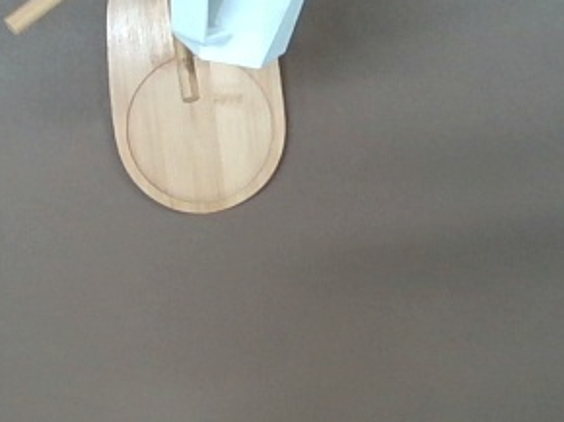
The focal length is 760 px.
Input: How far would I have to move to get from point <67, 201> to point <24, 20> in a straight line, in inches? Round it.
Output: 12 in
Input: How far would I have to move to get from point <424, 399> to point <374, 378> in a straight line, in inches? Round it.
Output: 2 in
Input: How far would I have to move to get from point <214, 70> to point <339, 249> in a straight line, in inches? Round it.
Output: 7 in
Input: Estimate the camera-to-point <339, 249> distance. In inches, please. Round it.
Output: 25 in
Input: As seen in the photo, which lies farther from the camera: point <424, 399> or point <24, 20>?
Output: point <424, 399>
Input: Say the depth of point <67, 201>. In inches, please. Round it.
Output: 24 in
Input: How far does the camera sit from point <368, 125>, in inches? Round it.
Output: 24 in
